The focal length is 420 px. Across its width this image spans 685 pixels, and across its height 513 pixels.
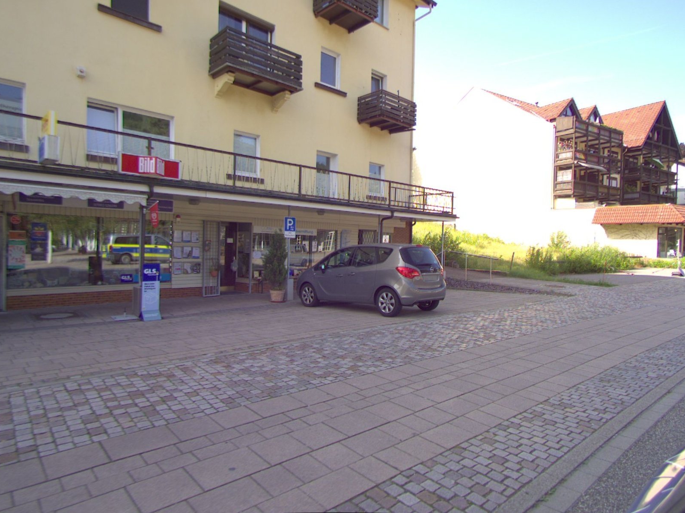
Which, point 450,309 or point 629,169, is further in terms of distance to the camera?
point 629,169

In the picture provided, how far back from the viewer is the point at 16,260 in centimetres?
963

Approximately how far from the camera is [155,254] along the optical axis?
41.0 feet

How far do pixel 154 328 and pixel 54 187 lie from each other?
3.25 metres

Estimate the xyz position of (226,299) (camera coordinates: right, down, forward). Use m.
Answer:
(-3.32, 1.20, 12.13)

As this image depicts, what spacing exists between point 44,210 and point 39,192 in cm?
252

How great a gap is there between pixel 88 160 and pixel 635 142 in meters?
52.4

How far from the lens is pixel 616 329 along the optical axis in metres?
8.34

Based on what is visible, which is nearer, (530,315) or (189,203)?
(530,315)

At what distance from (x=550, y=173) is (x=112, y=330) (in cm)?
4172

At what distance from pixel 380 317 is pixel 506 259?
21.7 m

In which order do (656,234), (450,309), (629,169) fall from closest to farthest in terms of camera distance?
(450,309)
(656,234)
(629,169)

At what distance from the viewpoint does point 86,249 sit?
1090cm

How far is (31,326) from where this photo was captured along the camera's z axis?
8.03 metres

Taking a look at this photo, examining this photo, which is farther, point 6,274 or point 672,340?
point 6,274

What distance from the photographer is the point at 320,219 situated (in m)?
15.1

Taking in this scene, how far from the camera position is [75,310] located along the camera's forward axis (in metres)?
9.88

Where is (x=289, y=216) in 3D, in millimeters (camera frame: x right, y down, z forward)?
(-1792, -1307, 14174)

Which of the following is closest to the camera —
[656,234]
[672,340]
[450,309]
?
[672,340]

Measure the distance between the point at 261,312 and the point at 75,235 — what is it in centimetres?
524

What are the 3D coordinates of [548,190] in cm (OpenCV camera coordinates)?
(1972, -613, 4086)

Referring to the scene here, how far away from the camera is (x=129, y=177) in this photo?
8.86 m

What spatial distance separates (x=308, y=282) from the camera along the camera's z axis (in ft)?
37.7
